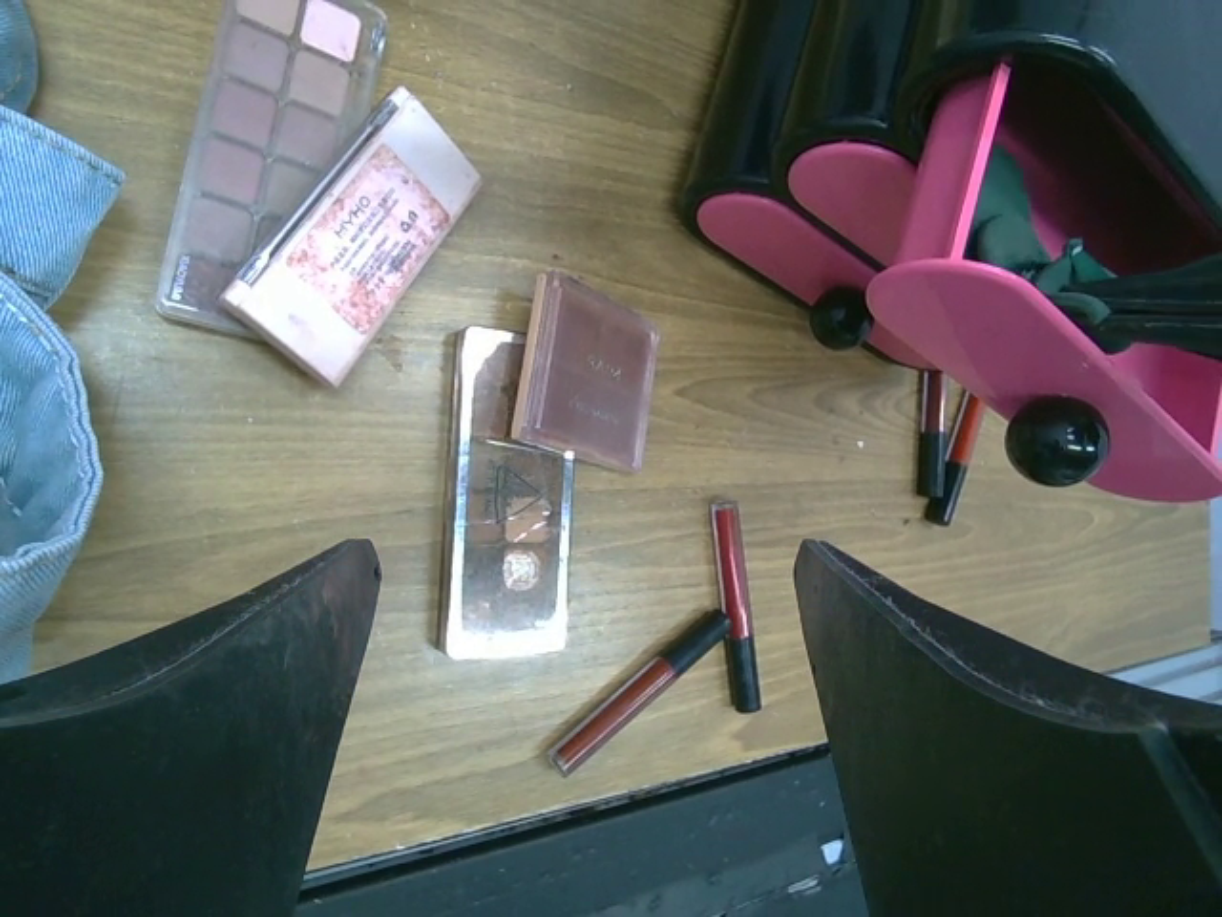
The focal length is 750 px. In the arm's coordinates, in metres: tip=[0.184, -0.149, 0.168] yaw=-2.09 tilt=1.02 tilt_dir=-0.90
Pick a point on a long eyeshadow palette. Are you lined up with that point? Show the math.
Long eyeshadow palette: pixel (287, 100)
Spot straight below the gripper: (382, 529)
Offset right in the picture ≈ -0.038 m
Offset up in the picture ≈ 0.152 m
Picture right, in the arm's axes = (cos(yaw), sin(yaw)) = (cos(-2.09), sin(-2.09)) = (-0.496, -0.868)
Picture up, in the arm's axes = (-sin(yaw), cos(yaw)) = (0.868, -0.496)
Move = offset right × picture right + offset up × picture up = -0.038 × (-0.496, -0.868) + 0.152 × (0.868, -0.496) = (0.151, -0.042) m
Target = tip + move = (0.184, -0.149) + (0.151, -0.042) = (0.335, -0.191) m
Distance to move = √(0.151² + (-0.042)²) = 0.157 m
Lined up (within 0.02 m)? 0.157 ≥ 0.02, so no
